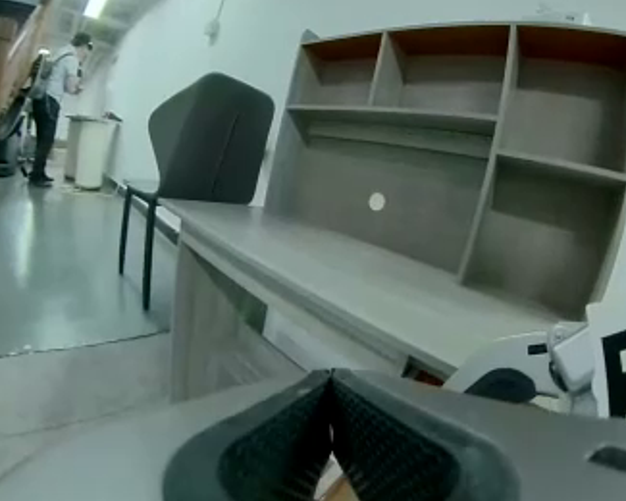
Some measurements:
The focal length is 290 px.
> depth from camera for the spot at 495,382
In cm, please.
15.9 centimeters.
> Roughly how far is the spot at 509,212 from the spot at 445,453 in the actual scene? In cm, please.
66.3 centimeters.
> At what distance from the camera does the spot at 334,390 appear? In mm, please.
103 millimeters.
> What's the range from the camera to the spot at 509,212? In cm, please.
56.5 centimeters.
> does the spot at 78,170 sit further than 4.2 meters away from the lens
No.
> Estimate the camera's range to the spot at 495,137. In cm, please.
46.7 centimeters.
